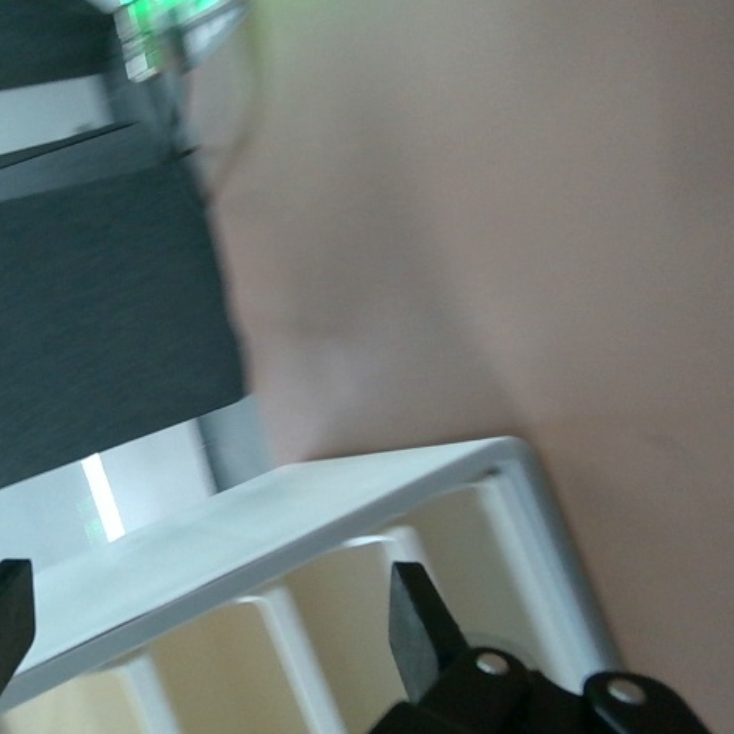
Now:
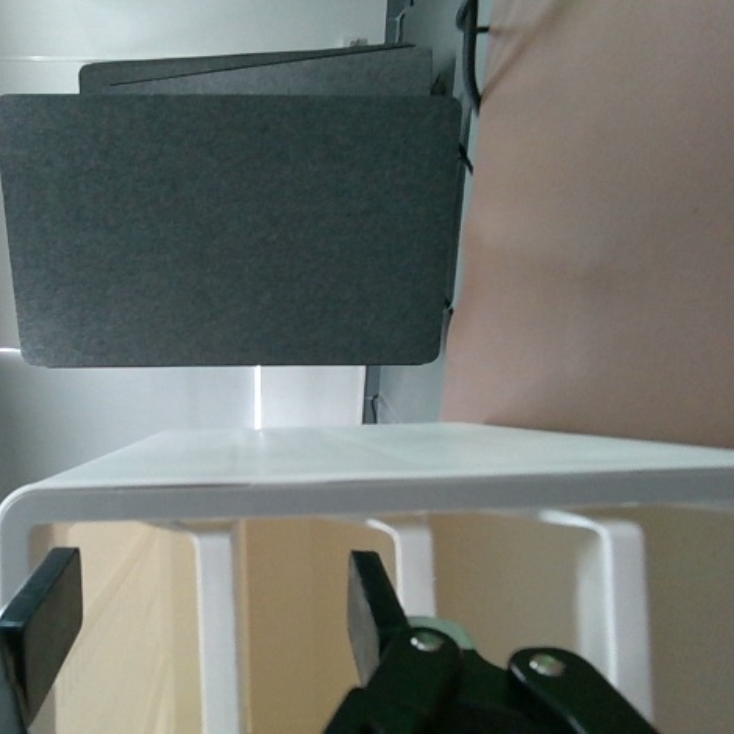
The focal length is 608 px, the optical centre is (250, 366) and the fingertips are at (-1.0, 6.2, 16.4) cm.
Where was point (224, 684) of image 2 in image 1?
out of view
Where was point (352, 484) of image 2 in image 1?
[220, 580]
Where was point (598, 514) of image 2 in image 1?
[383, 528]
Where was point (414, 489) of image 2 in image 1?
[265, 563]
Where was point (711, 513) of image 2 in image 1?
[451, 495]
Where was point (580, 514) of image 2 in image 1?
[372, 534]
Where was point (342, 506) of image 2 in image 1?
[220, 597]
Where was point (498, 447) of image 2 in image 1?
[312, 494]
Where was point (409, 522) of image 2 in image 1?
[271, 586]
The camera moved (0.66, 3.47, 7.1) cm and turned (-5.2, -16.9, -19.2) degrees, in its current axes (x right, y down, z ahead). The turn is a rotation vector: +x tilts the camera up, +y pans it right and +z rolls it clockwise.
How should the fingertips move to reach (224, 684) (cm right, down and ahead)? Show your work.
In image 1: out of view, so can't triangulate
Depth by eye: about 19.4 cm
Right of the camera: about -0.8 cm
Down from the camera: about 10.3 cm
Offset = (right, down, depth) - fingertips = (-0.8, 10.3, 19.4) - (-1.0, 6.2, 16.4) = (0.2, 4.1, 3.0) cm
Between the fingers? no
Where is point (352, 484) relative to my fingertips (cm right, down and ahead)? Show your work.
In image 1: (220, 580)
Lens distortion: small
Without the rotation = (220, 580) rotated by (5.2, 16.9, 19.2) degrees = (338, 531)
Shift in y = 531 - 484 = 47 px
Pixels from centre = 531 - 366 = 165 px
Depth = (focal length * move down - pixels from centre * move ahead) / shift = (608 * 3.47 - 165 * 7.1) / 47 = (2109.76 - 1171.5) / 47 = 938.26 / 47 = 20.0 cm
Right of the camera = (x - centre x) * depth / focal length = (352 - 250) * 20.0 / 608 = 3.4 cm
Down from the camera = (y - centre y) * depth / focal length = (484 - 366) * 20.0 / 608 = 3.9 cm
Offset = (right, down, depth) - fingertips = (3.4, 3.9, 20.0) - (-1.0, 6.2, 16.4) = (4.4, -2.3, 3.6) cm
Between the fingers? no
